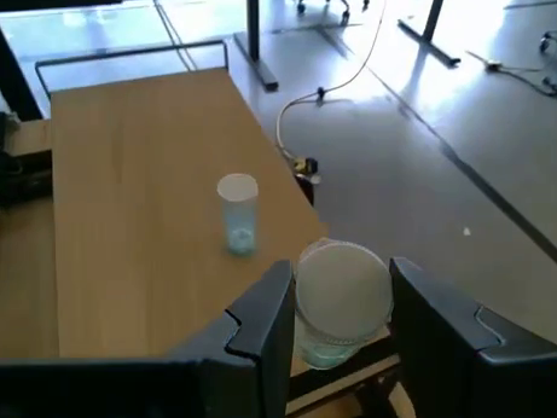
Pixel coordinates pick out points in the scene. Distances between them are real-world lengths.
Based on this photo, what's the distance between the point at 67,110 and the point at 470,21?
3.699 m
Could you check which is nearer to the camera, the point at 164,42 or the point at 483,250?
The point at 483,250
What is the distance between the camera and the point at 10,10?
0.721 m
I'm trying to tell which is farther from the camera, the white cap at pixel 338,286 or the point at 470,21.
The point at 470,21
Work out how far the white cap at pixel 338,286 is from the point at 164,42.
2.955 m
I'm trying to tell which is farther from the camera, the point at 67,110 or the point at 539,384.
The point at 67,110
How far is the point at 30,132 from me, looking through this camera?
0.606 m
